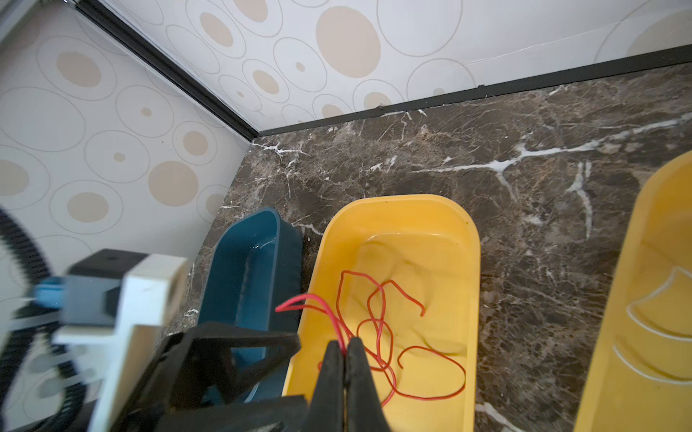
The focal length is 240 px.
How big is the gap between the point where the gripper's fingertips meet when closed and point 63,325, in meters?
0.14

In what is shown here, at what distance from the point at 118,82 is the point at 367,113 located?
0.53 metres

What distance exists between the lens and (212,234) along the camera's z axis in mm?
587

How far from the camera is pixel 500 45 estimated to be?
29.4 cm

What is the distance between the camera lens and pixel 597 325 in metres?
0.18

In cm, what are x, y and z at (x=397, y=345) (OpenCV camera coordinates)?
(5.3, 12.7, 24.8)

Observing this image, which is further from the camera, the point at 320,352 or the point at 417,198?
the point at 320,352

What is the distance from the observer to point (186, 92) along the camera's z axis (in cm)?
58.6

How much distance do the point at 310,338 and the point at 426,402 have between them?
0.398 feet

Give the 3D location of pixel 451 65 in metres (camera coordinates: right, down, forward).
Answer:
(0.146, -0.195, 0.337)

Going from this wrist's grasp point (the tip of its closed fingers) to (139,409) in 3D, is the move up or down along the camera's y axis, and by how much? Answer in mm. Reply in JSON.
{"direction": "down", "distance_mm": 52}

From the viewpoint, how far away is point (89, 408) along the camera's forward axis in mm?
144

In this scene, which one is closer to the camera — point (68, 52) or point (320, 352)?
point (320, 352)

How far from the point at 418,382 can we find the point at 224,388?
17.0cm

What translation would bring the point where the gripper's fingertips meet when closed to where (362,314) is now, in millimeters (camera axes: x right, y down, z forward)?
(20, 59, 188)

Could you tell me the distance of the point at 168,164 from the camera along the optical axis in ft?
1.93

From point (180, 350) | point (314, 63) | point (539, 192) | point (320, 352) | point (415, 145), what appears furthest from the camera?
point (314, 63)

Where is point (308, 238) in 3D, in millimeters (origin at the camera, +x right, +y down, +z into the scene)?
(-61, 37, 392)

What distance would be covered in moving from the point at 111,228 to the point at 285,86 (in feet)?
1.55

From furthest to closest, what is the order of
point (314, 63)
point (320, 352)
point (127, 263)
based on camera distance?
point (314, 63) → point (320, 352) → point (127, 263)

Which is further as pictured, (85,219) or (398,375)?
(85,219)

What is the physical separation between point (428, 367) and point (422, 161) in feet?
0.74

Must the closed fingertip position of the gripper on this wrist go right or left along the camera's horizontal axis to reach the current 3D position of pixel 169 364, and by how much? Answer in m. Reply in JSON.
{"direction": "left", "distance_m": 0.117}

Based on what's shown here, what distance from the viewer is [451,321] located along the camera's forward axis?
0.23 metres

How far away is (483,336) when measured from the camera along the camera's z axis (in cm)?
21.5

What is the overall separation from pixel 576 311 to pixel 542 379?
0.183 feet

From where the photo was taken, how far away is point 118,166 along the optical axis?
0.52 metres
